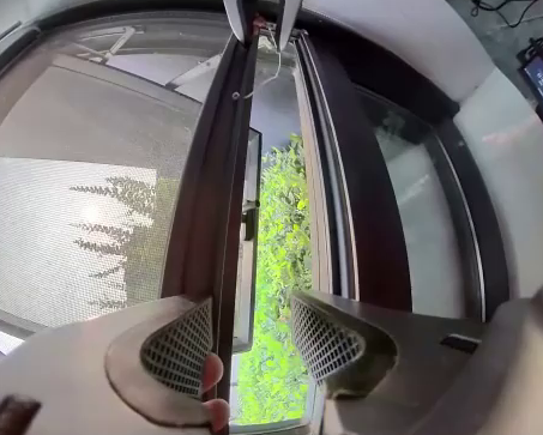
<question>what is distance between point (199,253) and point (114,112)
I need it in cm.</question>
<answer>55.7 centimetres</answer>
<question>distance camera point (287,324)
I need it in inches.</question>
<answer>20.6 inches</answer>
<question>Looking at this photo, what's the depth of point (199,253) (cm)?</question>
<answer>10.5 centimetres</answer>
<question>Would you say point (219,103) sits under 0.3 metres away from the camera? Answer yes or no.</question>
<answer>yes</answer>
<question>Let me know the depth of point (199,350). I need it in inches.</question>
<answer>3.1 inches</answer>
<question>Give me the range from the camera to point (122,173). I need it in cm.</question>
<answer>35.1 centimetres</answer>
